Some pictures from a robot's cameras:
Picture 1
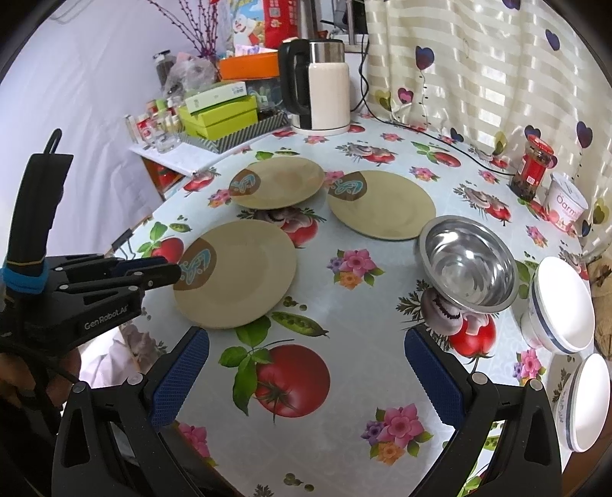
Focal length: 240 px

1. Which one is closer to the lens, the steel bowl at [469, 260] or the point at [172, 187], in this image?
That would be the steel bowl at [469, 260].
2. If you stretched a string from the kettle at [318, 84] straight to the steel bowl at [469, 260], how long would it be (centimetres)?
43.5 cm or so.
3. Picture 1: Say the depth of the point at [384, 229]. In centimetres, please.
It's 27.3 cm away.
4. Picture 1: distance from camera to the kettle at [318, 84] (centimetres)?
About 39.2 cm.
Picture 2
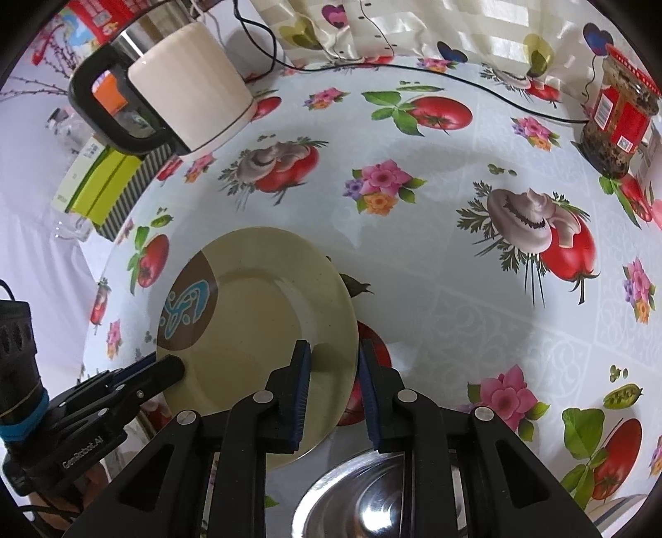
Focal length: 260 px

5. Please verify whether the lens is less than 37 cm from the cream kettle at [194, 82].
Yes.
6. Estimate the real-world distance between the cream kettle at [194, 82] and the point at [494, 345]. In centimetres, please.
About 38.0 cm, straight-line.
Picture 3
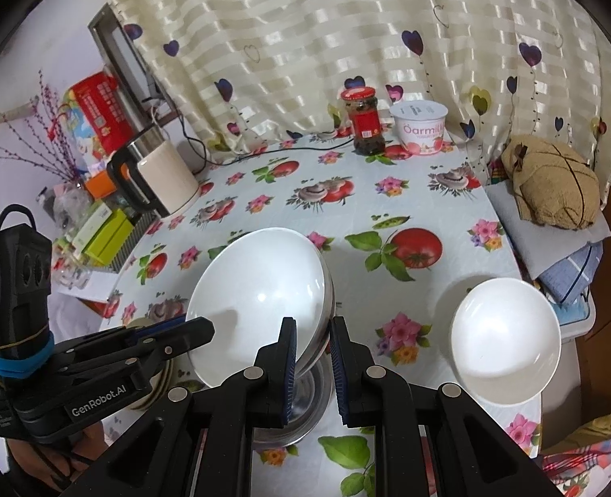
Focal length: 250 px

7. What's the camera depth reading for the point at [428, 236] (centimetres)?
Estimated at 29.5 cm.
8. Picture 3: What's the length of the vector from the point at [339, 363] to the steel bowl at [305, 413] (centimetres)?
16.6 cm
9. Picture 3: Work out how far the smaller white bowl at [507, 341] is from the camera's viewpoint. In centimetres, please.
Its depth is about 16.4 cm.
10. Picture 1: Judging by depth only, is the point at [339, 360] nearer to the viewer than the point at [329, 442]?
No.
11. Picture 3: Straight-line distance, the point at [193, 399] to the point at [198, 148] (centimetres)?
I get 72.7 cm.
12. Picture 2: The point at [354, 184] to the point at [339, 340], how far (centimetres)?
Around 12.5 cm.
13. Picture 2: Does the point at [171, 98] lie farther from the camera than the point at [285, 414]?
Yes.
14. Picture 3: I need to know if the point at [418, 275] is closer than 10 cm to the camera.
No.
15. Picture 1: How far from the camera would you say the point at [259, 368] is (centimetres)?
Roughly 19.3 cm from the viewpoint.
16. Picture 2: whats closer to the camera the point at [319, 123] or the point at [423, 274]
Should be the point at [423, 274].
